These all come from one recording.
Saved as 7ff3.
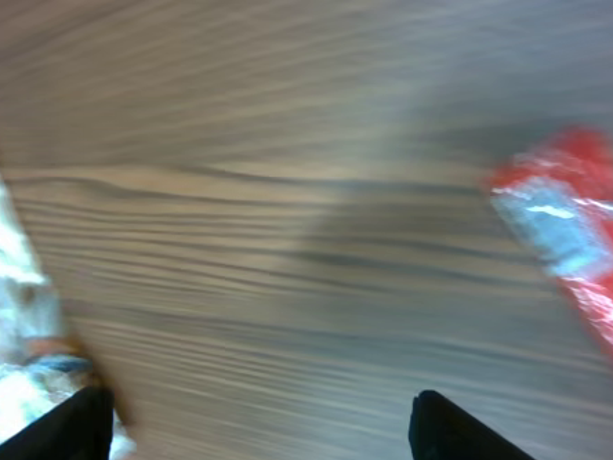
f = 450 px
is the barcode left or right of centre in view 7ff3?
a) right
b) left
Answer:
a
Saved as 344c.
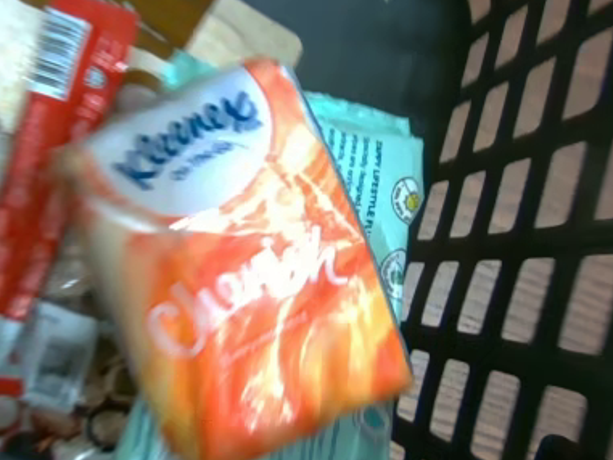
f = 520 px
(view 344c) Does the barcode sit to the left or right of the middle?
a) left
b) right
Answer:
a
